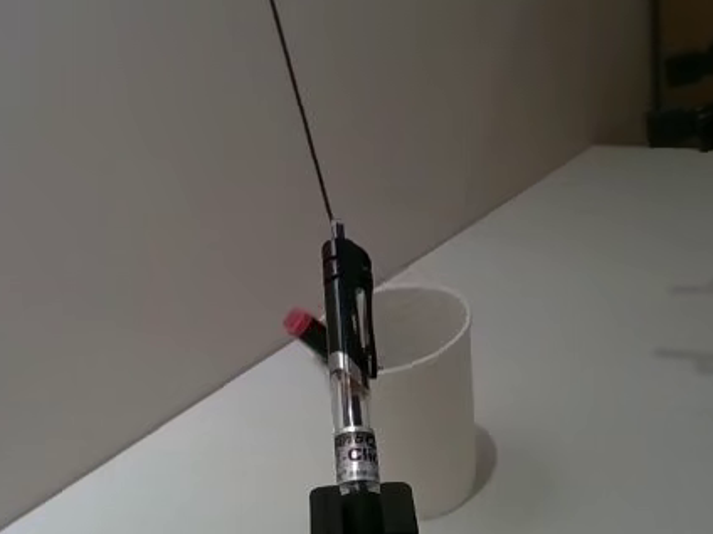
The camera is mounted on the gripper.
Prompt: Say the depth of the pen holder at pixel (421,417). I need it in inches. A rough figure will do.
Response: Maybe 13 inches.

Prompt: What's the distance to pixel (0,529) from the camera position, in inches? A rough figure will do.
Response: Pixel (0,529) sits about 18 inches away.

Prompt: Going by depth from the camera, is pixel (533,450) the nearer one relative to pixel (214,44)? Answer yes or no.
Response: yes

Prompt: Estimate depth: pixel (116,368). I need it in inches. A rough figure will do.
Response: Approximately 19 inches.

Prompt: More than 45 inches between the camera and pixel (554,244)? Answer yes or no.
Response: no

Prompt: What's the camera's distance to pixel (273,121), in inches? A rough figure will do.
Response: I'd say 21 inches.

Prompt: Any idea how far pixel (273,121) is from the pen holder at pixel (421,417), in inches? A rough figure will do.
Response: Just about 12 inches.

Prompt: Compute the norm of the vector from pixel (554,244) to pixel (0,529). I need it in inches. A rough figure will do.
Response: Straight line: 21 inches.

